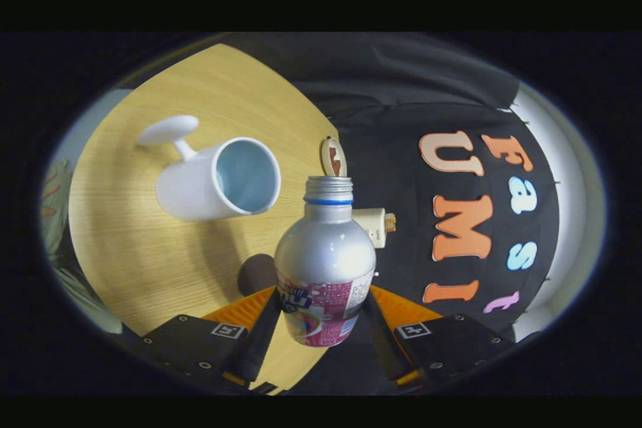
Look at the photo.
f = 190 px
How much jaw opening does the uncapped bottle at (324, 261) require?
5.6 centimetres

Can you tell how far the uncapped bottle at (324, 261) is from the camera?
9.3 centimetres

